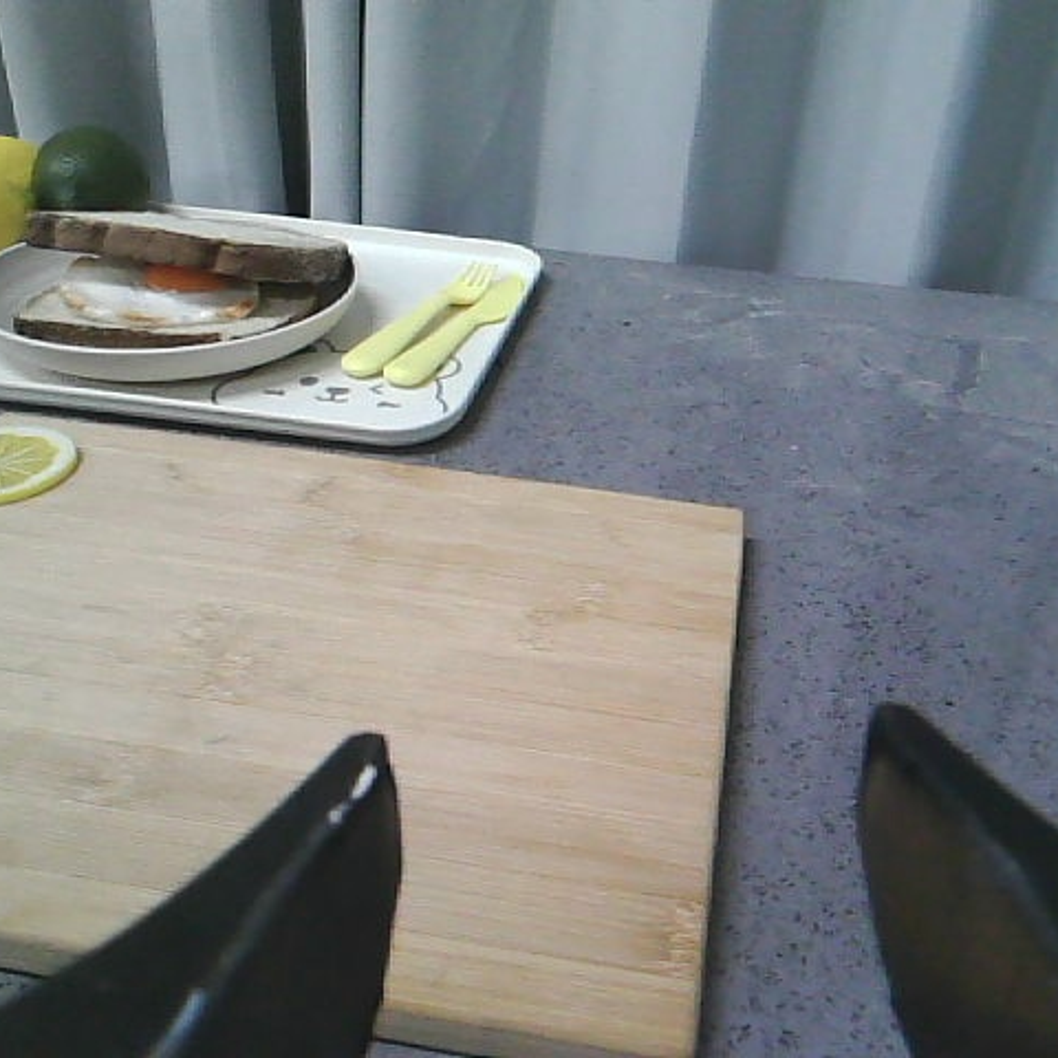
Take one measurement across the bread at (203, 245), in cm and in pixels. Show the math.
Real size ≈ 16.3 cm
Endpoints: (27, 224), (344, 263)
Size in the image = √((344 − 27)² + (263 − 224)²) = 319 px
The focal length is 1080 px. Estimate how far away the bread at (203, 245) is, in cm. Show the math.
Depth = focal length × real size / size in the image = 1080 × 16.3 / 319 = 55.2 cm
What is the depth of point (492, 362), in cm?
56.6
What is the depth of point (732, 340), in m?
0.635
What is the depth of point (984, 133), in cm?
69.5
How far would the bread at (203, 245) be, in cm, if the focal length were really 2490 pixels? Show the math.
Depth = focal length × real size / size in the image = 2490 × 16.3 / 319 = 127.2 cm
